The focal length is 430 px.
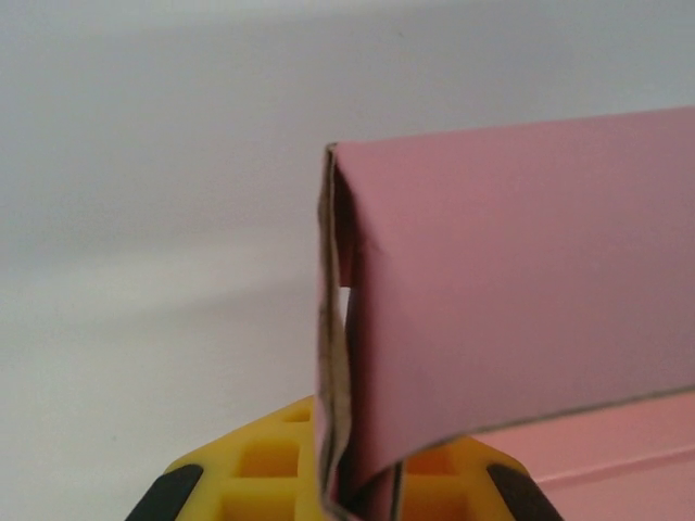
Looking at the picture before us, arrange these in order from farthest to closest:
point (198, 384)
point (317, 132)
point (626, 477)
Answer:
1. point (317, 132)
2. point (198, 384)
3. point (626, 477)

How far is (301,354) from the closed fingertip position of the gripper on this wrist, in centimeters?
15.5

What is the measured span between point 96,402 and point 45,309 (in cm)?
5.7

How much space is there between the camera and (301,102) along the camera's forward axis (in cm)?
26.9

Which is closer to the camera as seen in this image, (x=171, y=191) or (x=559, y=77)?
(x=171, y=191)

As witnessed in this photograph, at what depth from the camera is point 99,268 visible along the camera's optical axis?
0.776 feet

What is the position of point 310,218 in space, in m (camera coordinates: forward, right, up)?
(0.258, -0.020, 0.025)

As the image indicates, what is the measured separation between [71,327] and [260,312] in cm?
10.2

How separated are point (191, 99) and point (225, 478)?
0.249m

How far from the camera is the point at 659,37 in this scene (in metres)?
0.316

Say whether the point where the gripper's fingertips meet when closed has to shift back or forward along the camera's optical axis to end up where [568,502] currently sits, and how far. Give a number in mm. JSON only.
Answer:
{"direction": "forward", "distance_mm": 68}

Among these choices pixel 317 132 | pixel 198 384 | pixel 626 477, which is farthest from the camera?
pixel 317 132

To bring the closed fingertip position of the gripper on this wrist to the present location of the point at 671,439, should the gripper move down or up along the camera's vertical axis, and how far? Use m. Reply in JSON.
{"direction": "down", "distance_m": 0.036}

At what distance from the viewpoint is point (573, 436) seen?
0.162 metres

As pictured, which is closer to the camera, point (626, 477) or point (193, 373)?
point (626, 477)

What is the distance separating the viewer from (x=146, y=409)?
22.9cm

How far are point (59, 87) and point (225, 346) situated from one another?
0.182 meters

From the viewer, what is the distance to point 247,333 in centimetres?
24.2

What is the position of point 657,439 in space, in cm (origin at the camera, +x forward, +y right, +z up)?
(16.6, 12.3, -7.0)

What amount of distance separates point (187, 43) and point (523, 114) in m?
0.226

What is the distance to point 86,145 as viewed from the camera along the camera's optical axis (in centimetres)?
24.6

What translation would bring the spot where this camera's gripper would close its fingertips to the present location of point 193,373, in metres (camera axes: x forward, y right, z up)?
(0.142, -0.085, -0.028)

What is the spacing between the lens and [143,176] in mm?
248

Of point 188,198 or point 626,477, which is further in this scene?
point 188,198

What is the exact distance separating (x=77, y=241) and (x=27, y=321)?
50 mm

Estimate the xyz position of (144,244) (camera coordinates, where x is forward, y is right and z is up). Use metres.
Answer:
(0.242, -0.114, 0.009)

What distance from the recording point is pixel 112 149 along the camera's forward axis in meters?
0.248
